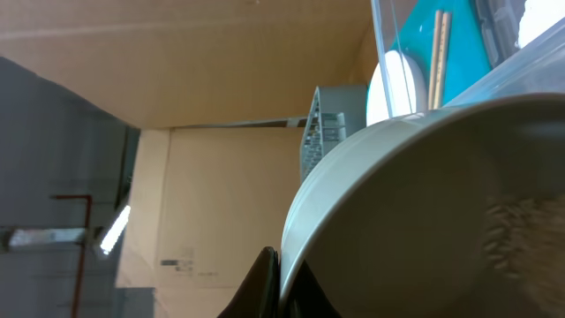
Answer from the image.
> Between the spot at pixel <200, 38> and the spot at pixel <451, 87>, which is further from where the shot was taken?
The spot at pixel <200, 38>
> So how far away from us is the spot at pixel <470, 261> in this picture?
13.3 cm
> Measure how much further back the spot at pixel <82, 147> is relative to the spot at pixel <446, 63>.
242.1 cm
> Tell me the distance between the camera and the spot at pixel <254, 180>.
120.3 cm
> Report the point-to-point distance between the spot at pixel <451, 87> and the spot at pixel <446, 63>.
2.9 cm
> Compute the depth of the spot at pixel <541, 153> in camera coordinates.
10.5 cm
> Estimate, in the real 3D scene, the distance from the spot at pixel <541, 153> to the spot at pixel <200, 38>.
60.9 cm
